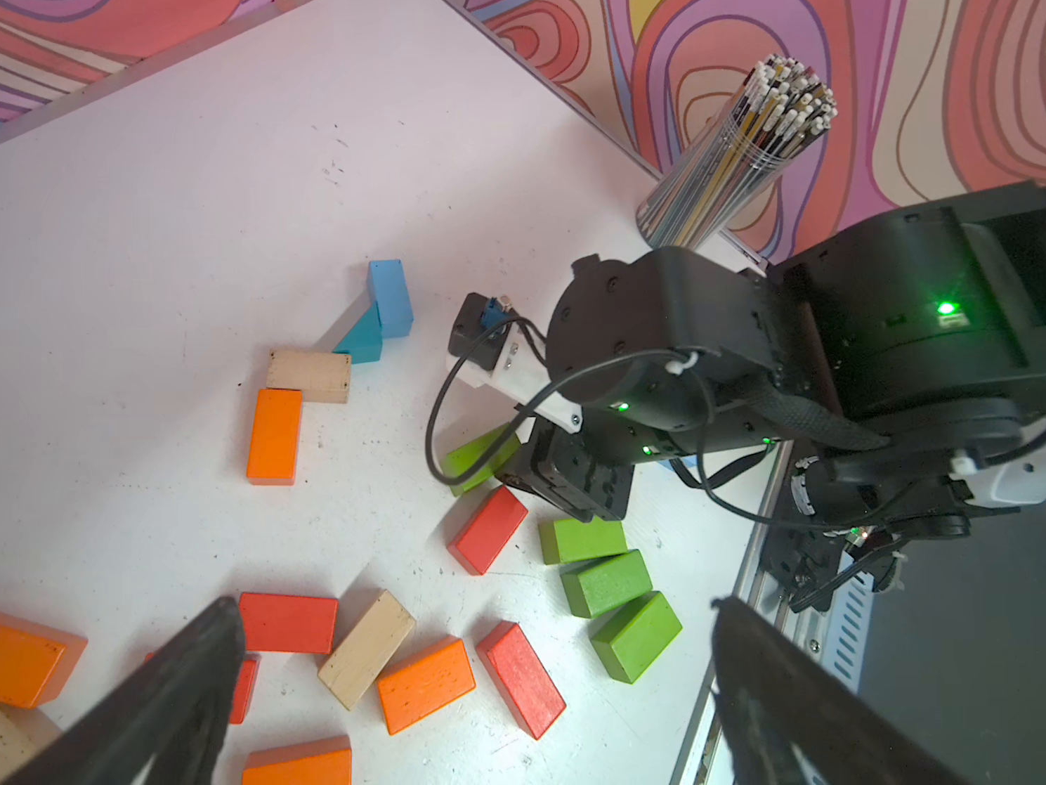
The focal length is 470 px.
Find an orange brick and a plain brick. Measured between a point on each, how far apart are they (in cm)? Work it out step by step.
Orange brick: pixel (273, 436), depth ≈ 32.8 cm
Plain brick: pixel (309, 377), depth ≈ 35.2 cm
Gap in the image plane ≈ 4.1 cm
Depth gap = 35.2 - 32.8 = 2.4 cm
Distance = sqrt(gap in the image plane^2 + depth gap^2) = sqrt(4.1^2 + 2.4^2) = 4.8 cm
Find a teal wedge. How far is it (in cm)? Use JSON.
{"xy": [360, 339], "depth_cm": 37.5}
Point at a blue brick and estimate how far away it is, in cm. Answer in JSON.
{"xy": [390, 299], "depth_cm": 39.6}
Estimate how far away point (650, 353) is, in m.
0.169
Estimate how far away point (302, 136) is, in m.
0.471
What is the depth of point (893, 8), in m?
0.440
